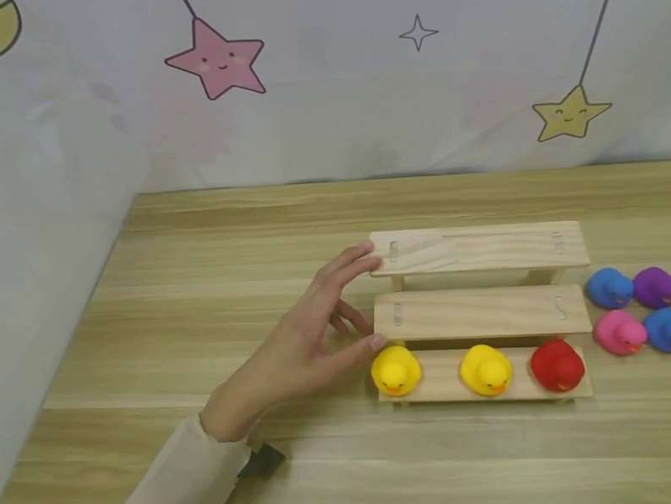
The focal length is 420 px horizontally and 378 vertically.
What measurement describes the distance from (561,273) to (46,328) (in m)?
0.580

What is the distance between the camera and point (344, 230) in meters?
0.572

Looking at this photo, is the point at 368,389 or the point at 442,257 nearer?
the point at 442,257

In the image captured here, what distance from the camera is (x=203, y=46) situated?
1.547 ft

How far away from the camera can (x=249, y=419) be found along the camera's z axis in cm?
35.3

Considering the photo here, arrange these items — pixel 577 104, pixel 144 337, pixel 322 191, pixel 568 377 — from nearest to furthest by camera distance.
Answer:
pixel 568 377, pixel 577 104, pixel 144 337, pixel 322 191

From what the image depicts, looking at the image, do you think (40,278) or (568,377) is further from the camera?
(40,278)

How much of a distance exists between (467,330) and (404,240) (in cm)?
11.2

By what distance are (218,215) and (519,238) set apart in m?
0.427

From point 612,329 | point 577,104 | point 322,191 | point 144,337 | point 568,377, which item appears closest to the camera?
point 568,377

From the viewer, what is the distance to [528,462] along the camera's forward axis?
1.196ft

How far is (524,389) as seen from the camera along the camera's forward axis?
14.44 inches

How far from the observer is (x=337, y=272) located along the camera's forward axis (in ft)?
1.243

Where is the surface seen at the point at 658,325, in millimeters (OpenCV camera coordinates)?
(328, 83, 384)

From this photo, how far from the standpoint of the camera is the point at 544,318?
365 mm

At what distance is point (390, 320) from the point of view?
1.302ft

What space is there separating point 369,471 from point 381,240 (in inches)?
9.76

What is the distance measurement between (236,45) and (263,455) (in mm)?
463

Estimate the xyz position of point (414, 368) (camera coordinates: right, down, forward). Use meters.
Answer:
(0.075, 0.123, 0.388)

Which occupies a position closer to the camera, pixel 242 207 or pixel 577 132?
pixel 577 132

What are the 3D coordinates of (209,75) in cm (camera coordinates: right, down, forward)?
(-13.9, -21.9, 50.1)

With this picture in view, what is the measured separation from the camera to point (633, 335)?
1.235 feet

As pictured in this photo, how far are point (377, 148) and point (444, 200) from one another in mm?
127
